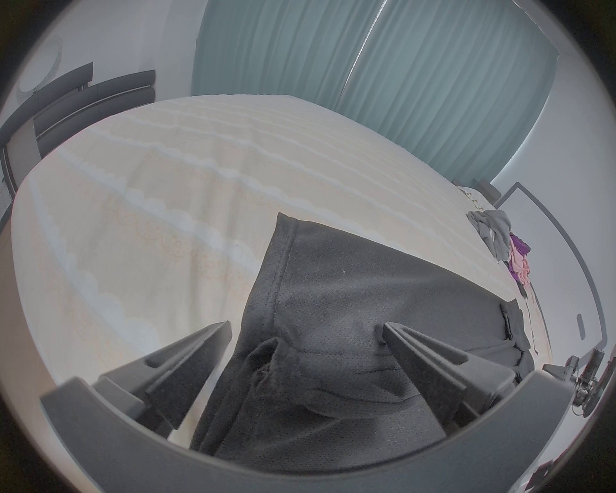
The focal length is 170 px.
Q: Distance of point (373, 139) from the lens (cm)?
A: about 60.2 cm
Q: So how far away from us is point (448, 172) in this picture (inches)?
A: about 48.1 in
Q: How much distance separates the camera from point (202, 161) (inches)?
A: about 6.0 in
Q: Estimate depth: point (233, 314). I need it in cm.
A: about 8.5 cm
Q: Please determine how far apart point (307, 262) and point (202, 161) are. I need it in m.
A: about 0.161 m
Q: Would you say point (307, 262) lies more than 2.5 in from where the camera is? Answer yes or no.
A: yes
